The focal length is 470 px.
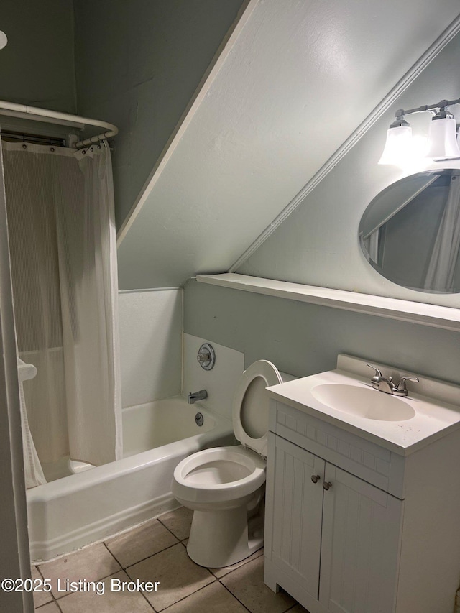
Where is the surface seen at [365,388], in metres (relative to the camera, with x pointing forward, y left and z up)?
(1.82, -0.53, -0.32)

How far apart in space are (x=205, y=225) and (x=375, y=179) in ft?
2.75

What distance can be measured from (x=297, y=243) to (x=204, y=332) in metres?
0.82

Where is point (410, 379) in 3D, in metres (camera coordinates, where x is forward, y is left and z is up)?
(1.73, -0.67, -0.27)

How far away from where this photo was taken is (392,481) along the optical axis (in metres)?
1.38

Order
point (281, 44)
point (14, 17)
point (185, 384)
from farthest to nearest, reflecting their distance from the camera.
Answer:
point (185, 384) > point (14, 17) > point (281, 44)

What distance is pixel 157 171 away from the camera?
76.1 inches

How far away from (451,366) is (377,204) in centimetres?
78

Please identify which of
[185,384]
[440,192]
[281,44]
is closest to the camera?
[281,44]

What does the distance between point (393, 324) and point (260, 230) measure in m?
0.98

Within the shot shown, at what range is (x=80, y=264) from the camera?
7.62 ft

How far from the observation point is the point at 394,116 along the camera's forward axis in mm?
1967

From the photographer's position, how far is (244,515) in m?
2.05

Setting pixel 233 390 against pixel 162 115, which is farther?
pixel 233 390

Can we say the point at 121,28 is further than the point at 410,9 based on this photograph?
Yes

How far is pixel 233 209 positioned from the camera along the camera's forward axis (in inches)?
91.4

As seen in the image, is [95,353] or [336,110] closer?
[336,110]

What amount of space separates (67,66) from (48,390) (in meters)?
1.67

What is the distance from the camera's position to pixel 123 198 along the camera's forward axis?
218 centimetres

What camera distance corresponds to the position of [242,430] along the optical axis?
219 centimetres

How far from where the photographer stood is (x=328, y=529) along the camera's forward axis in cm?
158

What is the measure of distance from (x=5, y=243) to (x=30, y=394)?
79.9 inches

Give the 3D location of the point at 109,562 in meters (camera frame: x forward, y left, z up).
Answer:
(2.00, 0.51, -1.09)
